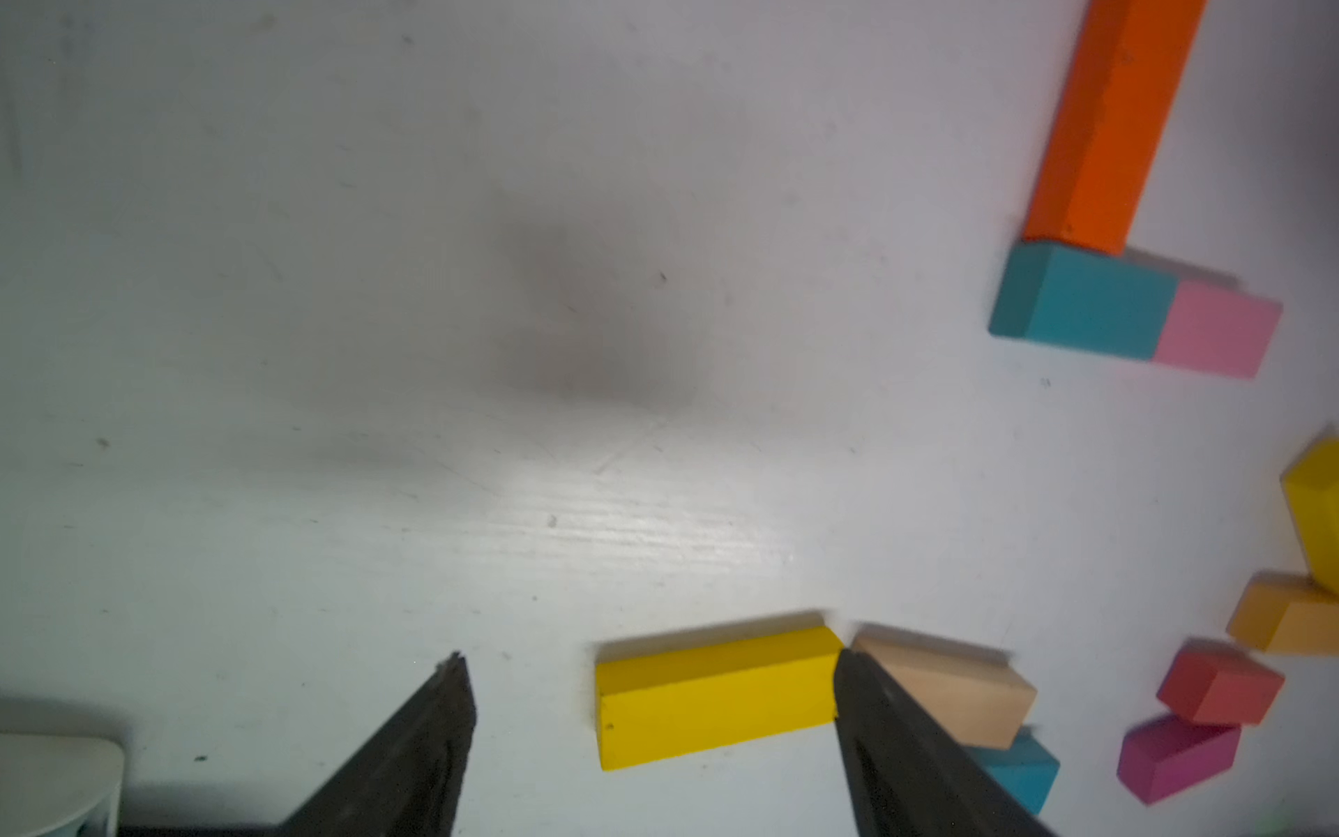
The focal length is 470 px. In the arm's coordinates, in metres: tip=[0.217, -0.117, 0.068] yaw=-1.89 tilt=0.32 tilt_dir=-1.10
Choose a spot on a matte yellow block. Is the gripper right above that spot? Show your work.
Matte yellow block: at (713, 696)
Spot straight below the gripper: (622, 531)
Gap right in the picture ≈ 0.028 m
Gap up in the picture ≈ -0.056 m
Picture right, in the arm's axes = (cos(yaw), sin(yaw)) = (cos(-1.89), sin(-1.89)) = (-0.314, -0.949)
Picture up, in the arm's axes = (-sin(yaw), cos(yaw)) = (0.949, -0.314)
Move = gap right * picture right + gap up * picture up = 0.028 * (-0.314, -0.949) + (-0.056) * (0.949, -0.314) = (-0.062, -0.009) m
Target = tip + move = (0.217, -0.117) + (-0.062, -0.009) = (0.155, -0.126) m
Length of the move = sqrt((-0.062)^2 + (-0.009)^2) = 0.063 m
Lined up (within 0.02 m)? 0.063 >= 0.02, so no
